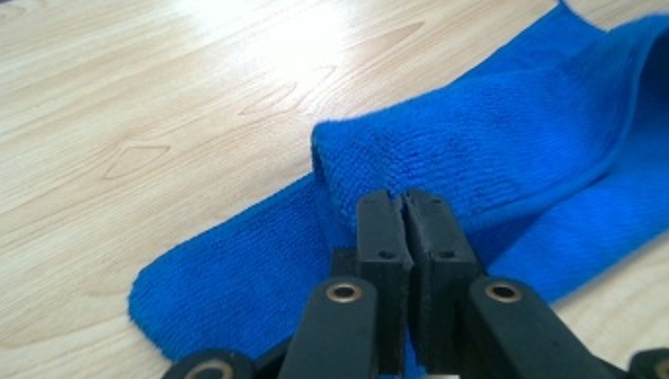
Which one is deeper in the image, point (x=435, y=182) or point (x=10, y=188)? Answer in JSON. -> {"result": "point (x=10, y=188)"}
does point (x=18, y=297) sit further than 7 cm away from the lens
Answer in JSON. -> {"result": true}
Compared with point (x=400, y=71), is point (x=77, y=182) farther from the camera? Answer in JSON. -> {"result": false}
